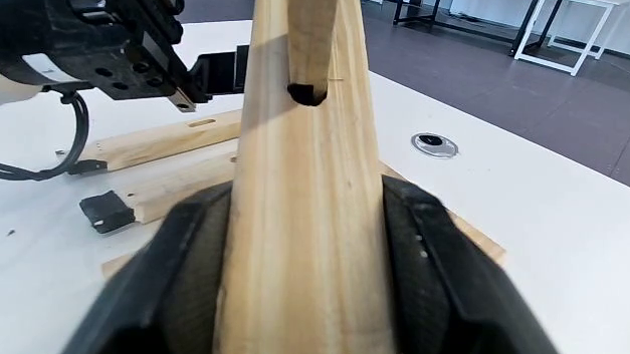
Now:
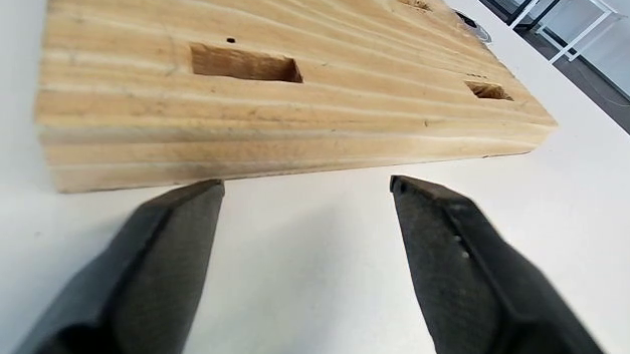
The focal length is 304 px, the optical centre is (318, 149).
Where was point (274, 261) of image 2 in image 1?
out of view
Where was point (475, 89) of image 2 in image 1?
hidden
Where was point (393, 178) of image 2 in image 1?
on the gripper
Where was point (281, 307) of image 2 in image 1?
out of view
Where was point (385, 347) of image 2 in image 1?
out of view
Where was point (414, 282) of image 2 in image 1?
on the gripper
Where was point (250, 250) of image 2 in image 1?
out of view
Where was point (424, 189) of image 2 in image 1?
on the gripper
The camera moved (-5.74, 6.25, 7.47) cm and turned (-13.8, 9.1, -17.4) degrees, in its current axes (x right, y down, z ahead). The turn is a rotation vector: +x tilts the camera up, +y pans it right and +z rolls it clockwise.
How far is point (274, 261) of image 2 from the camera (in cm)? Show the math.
Match in image 1: out of view, so can't triangulate
Depth: about 10.5 cm
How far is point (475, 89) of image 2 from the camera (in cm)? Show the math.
Match in image 1: hidden, so can't triangulate
Depth: about 19.4 cm
